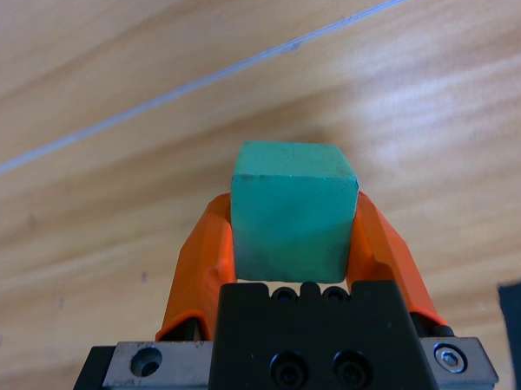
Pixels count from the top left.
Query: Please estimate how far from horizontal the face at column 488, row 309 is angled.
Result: Approximately 0 deg.
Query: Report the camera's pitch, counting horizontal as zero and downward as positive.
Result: Approximately 61 deg.
